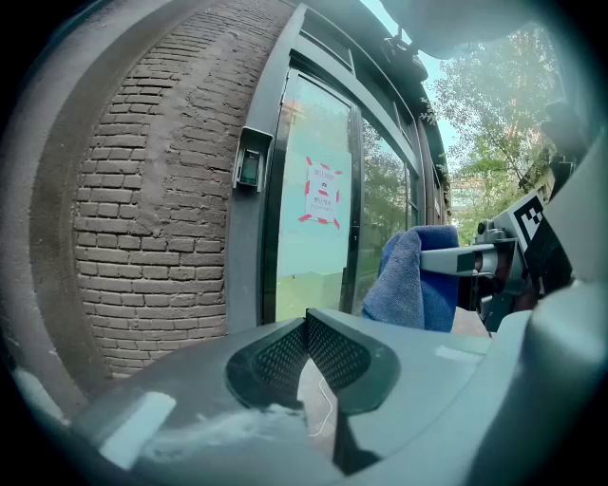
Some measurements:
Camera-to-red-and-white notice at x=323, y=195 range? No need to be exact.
1.0 m
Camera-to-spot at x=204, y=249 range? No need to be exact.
0.6 m
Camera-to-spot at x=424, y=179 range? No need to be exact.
2.5 m
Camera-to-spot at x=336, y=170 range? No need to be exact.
1.1 m
